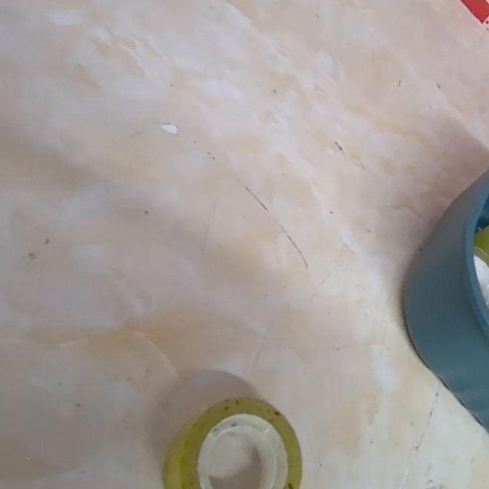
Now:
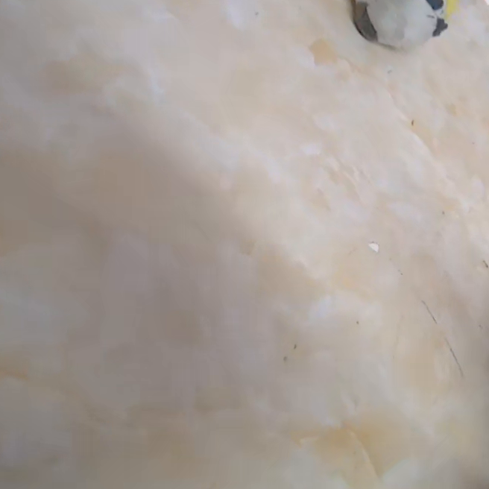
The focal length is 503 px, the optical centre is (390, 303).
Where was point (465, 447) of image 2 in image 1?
[311, 340]
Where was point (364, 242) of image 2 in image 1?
[153, 124]
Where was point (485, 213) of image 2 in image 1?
[337, 92]
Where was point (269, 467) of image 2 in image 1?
[10, 376]
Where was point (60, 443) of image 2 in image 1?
out of view
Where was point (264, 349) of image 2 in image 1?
out of view
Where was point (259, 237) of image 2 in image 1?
out of view
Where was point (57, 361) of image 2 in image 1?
out of view
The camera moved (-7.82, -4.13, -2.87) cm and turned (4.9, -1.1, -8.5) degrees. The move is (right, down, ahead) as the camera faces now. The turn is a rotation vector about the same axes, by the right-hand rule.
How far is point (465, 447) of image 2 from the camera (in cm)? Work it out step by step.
Match in image 1: (311, 340)
Lens distortion: small, but non-square pixels can throw off triangulation
Depth ≈ 27.3 cm
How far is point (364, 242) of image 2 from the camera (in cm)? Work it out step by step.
Match in image 1: (153, 124)
Lens distortion: small, but non-square pixels can throw off triangulation
Depth ≈ 26.5 cm
